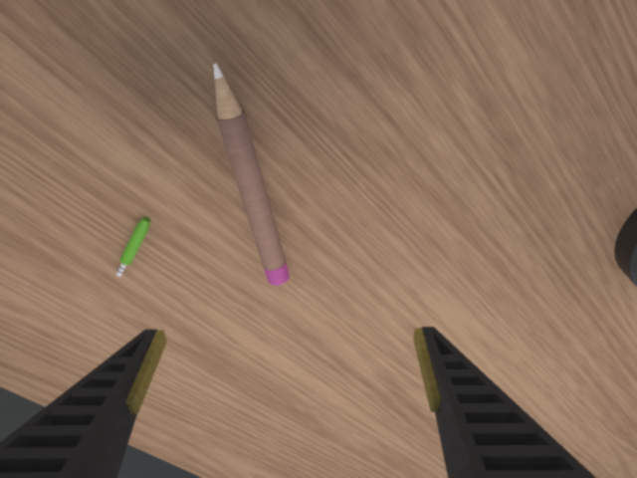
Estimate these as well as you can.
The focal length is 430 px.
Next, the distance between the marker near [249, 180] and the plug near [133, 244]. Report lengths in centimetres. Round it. Looks like 9 centimetres.
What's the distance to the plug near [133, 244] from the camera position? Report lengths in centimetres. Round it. I'd estimate 27 centimetres.
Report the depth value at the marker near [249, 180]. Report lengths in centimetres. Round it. Around 24 centimetres.
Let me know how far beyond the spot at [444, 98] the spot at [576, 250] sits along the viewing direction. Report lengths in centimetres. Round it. The gap is 6 centimetres.
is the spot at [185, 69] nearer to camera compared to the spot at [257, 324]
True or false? True.
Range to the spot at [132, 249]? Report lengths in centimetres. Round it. Depth: 27 centimetres.
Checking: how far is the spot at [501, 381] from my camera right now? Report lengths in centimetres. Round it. It's about 37 centimetres away.
